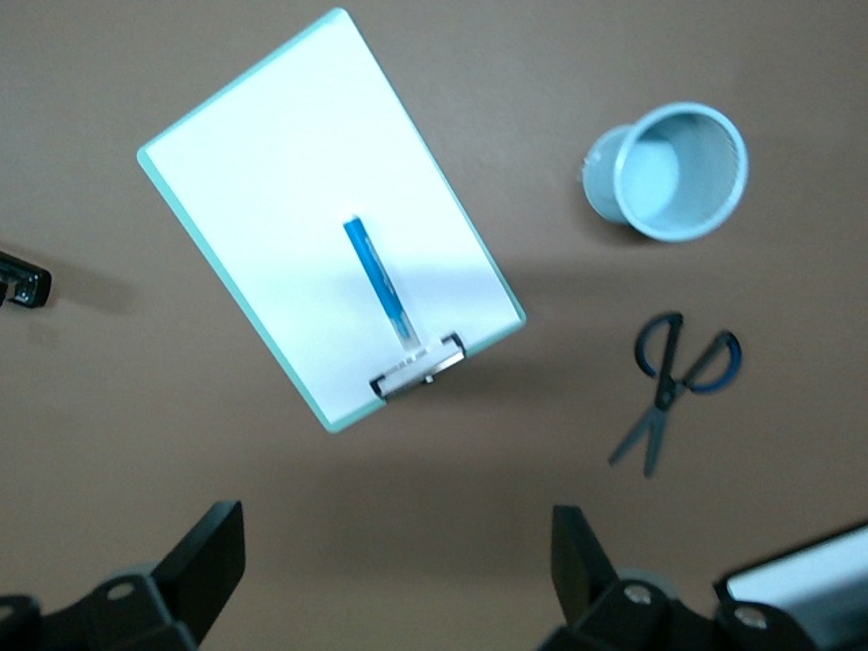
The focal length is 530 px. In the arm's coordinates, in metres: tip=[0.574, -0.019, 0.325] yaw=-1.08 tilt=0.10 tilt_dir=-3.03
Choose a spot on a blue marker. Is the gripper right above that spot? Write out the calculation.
Blue marker: pixel (354, 227)
Going straight down, the gripper lands at: (434, 319)
Gap right in the image ≈ -0.067 m
Gap up in the image ≈ 0.085 m
Image right, in the arm's axes = (cos(yaw), sin(yaw)) = (cos(-1.08), sin(-1.08)) = (0.471, -0.882)
Image up, in the arm's axes = (-sin(yaw), cos(yaw)) = (0.882, 0.471)
Move = gap right × image right + gap up × image up = -0.067 × (0.471, -0.882) + 0.085 × (0.882, 0.471) = (0.043, 0.099) m
Target = tip + move = (0.574, -0.019) + (0.043, 0.099) = (0.617, 0.080) m
Length of the move = √(0.043² + 0.099²) = 0.108 m
Lined up (within 0.02 m)? 0.108 ≥ 0.02, so no
